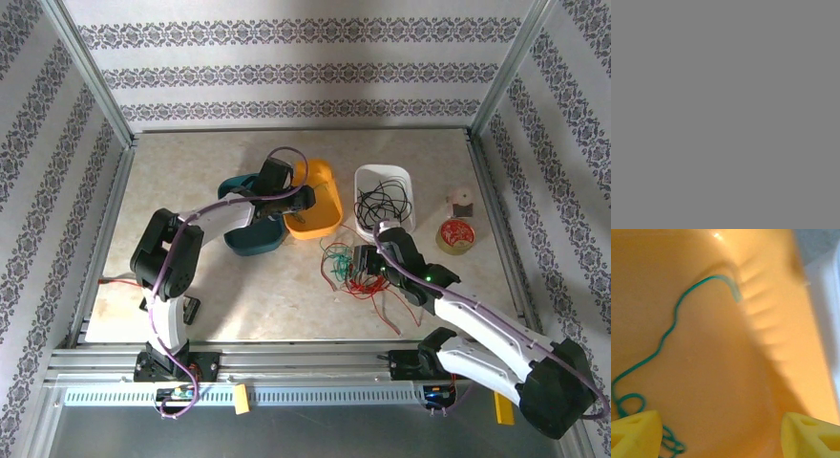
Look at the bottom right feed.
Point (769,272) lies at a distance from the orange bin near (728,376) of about 10 cm.
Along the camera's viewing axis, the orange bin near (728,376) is 19 cm out.
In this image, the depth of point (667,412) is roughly 15 cm.
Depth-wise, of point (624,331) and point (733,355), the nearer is point (624,331).
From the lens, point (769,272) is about 18 cm away.
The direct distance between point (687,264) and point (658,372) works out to 9 cm.
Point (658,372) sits 16 cm from the camera.
